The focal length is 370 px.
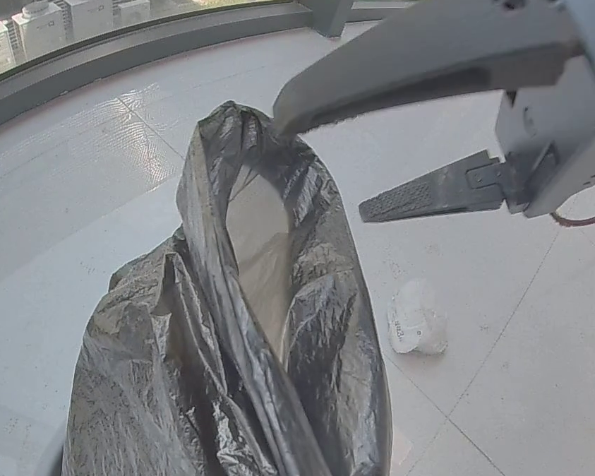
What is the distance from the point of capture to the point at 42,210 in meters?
0.543

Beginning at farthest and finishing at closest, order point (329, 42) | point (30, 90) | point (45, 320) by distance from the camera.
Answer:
point (329, 42) → point (30, 90) → point (45, 320)

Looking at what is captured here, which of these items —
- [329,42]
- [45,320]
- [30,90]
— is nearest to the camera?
[45,320]

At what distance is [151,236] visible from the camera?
1.855 ft

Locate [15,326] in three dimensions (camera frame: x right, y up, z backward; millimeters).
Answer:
(-387, -95, -427)

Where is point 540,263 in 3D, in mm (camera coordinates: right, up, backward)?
(548, -30, -741)

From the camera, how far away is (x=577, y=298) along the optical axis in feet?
2.363

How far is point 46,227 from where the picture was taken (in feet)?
1.733

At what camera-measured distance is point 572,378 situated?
587 millimetres

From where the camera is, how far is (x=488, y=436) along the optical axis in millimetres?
478

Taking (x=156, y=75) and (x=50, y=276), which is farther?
(x=156, y=75)

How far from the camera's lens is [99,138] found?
64.7 centimetres

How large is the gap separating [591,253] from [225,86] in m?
1.006

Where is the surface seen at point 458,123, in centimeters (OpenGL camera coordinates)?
(42.0, 32.4, -95.5)

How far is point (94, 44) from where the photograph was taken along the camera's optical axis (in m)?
0.715

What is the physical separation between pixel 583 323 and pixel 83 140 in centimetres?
109.3

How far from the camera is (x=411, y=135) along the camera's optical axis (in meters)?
0.856

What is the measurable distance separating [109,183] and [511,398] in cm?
77.7

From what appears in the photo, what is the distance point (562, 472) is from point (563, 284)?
0.433m

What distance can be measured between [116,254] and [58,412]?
9.49 inches

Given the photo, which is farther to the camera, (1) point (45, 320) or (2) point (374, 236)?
(2) point (374, 236)

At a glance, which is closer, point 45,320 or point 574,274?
point 45,320

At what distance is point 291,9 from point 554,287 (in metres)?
0.971
